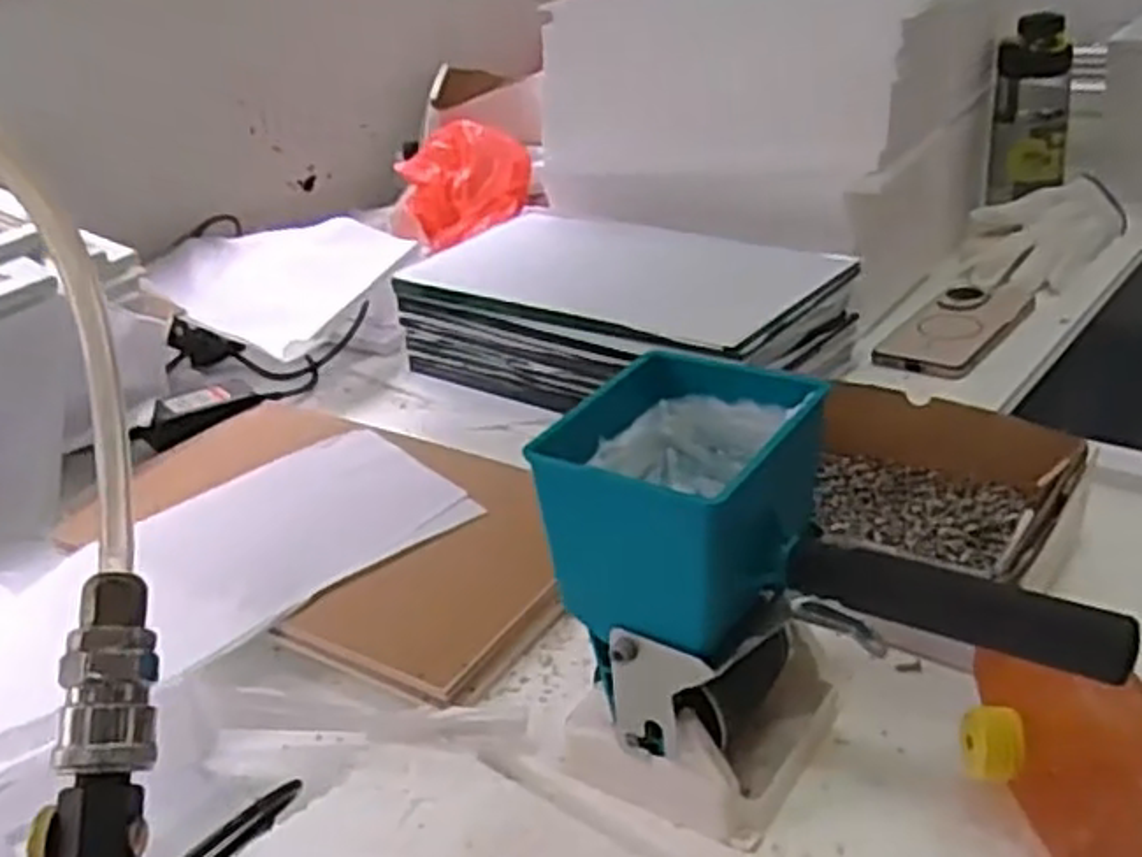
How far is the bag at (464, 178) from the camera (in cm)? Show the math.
Edges: (395, 169), (532, 169)
Physical span ≈ 15.6 cm
Span in pixels = 532 − 395 = 137 px
Focal length ≈ 1080 px
Distance = focal length × physical span / span in pixels = 1080 × 15.6 / 137 = 123.0 cm
